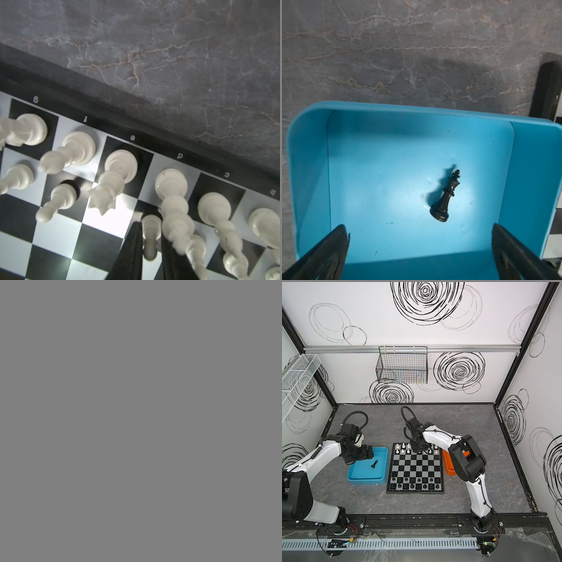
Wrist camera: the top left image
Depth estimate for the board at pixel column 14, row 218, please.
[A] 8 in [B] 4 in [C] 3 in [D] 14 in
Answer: B
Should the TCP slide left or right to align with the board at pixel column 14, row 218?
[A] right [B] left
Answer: B
